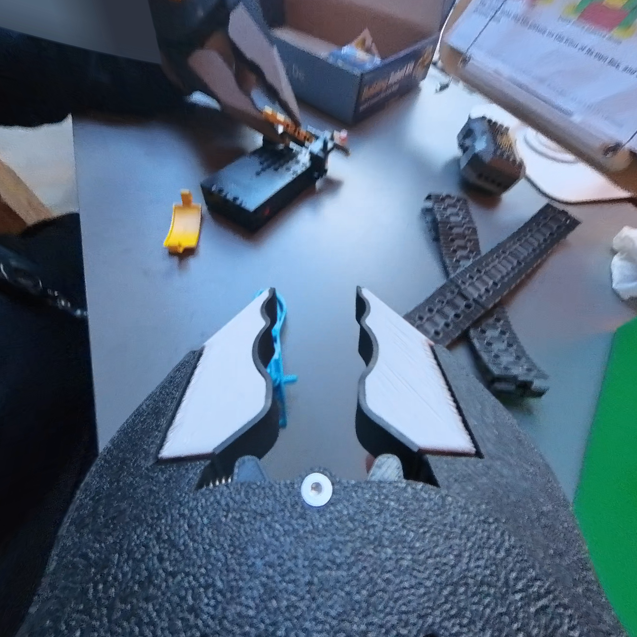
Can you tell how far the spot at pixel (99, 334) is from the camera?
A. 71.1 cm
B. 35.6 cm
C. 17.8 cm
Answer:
C
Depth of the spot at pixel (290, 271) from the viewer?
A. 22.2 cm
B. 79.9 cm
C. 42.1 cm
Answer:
A
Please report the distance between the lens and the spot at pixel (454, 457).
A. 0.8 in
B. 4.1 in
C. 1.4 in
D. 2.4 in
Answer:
D
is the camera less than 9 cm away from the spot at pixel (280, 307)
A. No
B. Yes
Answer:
A
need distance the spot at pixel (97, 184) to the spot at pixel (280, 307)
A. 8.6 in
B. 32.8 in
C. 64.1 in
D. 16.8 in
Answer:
A
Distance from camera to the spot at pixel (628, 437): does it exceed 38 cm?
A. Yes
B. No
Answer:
B
